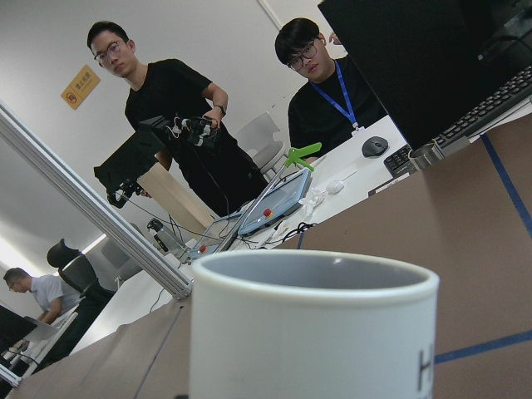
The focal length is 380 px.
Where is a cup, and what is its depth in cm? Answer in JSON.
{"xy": [293, 324], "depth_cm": 10.3}
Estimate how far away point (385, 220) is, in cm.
67.6
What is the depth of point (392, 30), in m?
0.64
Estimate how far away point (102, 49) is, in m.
1.91
